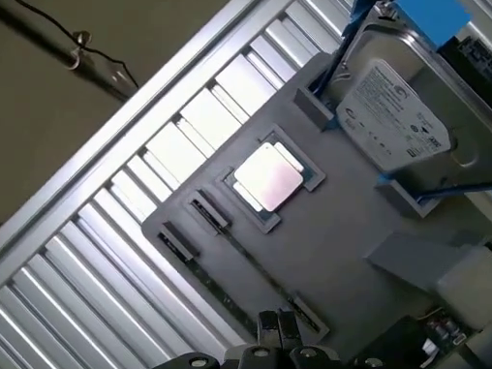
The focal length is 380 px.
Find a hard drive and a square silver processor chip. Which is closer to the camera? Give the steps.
Hard drive: pixel (417, 107), depth ≈ 18.5 cm
Square silver processor chip: pixel (269, 176), depth ≈ 29.0 cm
Comparison: 18.5 < 29.0
Closer to the camera: hard drive
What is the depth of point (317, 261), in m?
0.303
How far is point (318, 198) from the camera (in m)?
0.302
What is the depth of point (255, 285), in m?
0.306
